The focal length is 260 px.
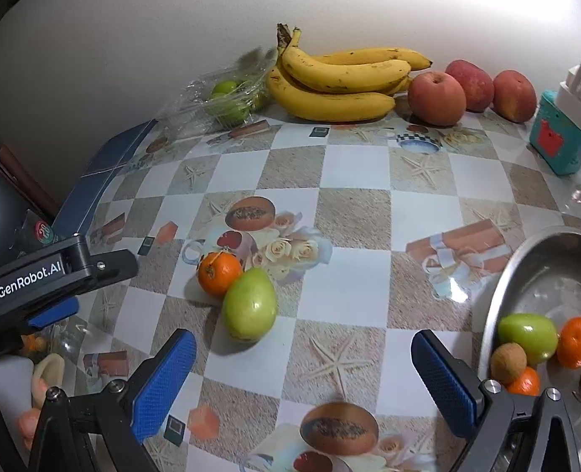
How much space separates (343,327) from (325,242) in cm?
7.2

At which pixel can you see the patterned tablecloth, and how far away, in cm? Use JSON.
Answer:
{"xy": [358, 217], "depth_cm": 21.7}

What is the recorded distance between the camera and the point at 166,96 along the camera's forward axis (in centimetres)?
46.1

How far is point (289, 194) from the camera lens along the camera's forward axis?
0.251 meters

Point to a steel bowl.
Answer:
(555, 263)

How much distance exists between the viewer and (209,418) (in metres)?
0.156

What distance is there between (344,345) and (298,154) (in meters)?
0.204

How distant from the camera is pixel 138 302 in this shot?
0.234m

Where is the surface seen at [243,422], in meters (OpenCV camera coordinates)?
(-0.036, 0.136, 0.151)

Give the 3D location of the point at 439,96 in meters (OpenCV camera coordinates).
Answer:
(0.163, -0.161, 0.221)

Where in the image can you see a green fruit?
[527, 333]

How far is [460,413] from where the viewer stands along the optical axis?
53 millimetres

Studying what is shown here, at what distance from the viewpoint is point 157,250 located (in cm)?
26.4

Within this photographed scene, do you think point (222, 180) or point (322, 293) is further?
point (222, 180)

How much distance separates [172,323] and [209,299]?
0.149 ft

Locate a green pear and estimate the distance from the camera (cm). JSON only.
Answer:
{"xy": [250, 305], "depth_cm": 16.4}

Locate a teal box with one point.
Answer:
[561, 131]

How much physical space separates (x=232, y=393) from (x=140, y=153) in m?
0.452

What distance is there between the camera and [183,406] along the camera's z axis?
0.543 feet

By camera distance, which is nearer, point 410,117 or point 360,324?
point 360,324

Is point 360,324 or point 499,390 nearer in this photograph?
point 499,390

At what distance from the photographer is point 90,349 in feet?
0.718
